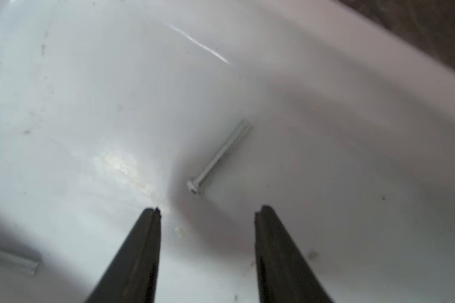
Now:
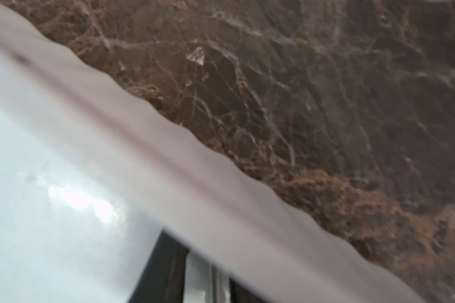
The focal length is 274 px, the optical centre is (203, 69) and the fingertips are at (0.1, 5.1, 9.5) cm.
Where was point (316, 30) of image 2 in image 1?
out of view
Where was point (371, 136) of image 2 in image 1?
[445, 59]
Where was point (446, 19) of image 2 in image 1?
out of view
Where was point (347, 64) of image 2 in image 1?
out of view
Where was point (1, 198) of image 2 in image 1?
[94, 127]
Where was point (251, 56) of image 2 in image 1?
out of view
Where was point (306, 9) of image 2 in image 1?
out of view
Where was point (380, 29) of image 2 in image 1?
out of view
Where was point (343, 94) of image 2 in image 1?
[414, 19]
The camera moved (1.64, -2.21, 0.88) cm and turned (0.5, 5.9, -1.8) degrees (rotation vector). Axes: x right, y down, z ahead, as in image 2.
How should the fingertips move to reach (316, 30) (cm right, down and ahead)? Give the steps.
Same point in image 1: out of view, so can't triangulate
Estimated depth: about 9.9 cm
Right of the camera = (x - centre x) * depth / focal length = (316 - 203) * 9.9 / 274 = 4.1 cm
Down from the camera = (y - centre y) * depth / focal length = (30 - 69) * 9.9 / 274 = -1.4 cm
Offset = (right, down, depth) - fingertips = (4.1, -1.4, 9.9) - (0.1, 5.1, 9.5) = (4.0, -6.5, 0.4) cm
Is that point where the fingertips would close? no
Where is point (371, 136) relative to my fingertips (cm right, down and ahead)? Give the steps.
Same point in image 1: (445, 59)
Lens distortion: small
Without the rotation = (445, 59) rotated by (-0.5, -5.9, 1.8) degrees = (399, 69)
Disparity in y = 69 - 136 = -67 px
Pixels from centre = 69 - 69 = 0 px
Depth = (focal length * move down - pixels from centre * move ahead) / disparity = (274 * (-2.21) - 0 * 0.88) / (-67) = (-605.54 - 0) / (-67) = -605.54 / (-67) = 9.0 cm
Right of the camera = (x - centre x) * depth / focal length = (371 - 203) * 9.0 / 274 = 5.5 cm
Down from the camera = (y - centre y) * depth / focal length = (136 - 69) * 9.0 / 274 = 2.2 cm
Offset = (right, down, depth) - fingertips = (5.5, 2.2, 9.0) - (0.1, 5.1, 9.5) = (5.4, -2.9, -0.5) cm
Is that point where the fingertips would close? no
